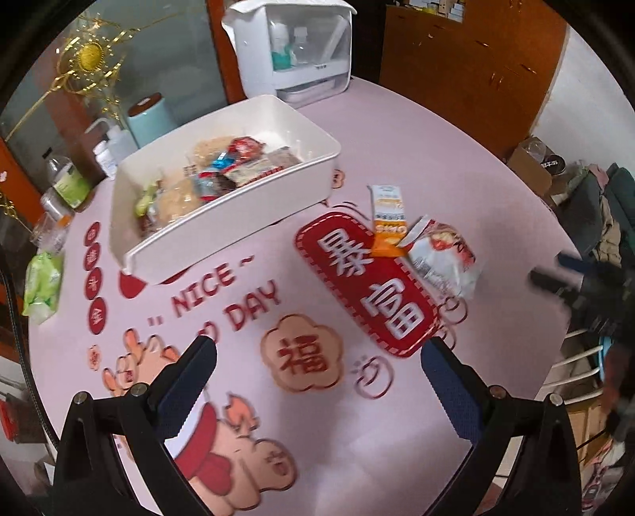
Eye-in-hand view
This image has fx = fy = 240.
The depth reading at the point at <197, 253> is 11.3 inches.
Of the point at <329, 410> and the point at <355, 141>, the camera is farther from the point at <355, 141>.
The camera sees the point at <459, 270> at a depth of 9.5 inches.
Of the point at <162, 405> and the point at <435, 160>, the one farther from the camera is the point at <435, 160>.
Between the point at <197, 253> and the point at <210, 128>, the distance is 10.1 inches.
